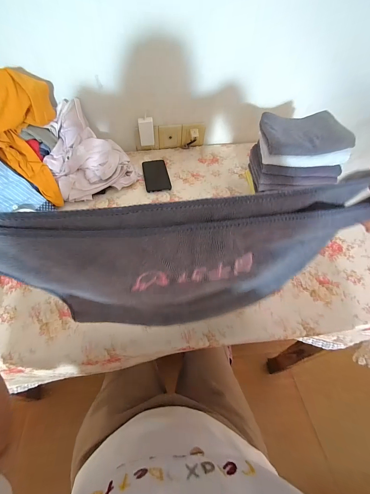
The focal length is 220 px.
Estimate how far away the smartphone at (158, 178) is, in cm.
72.1
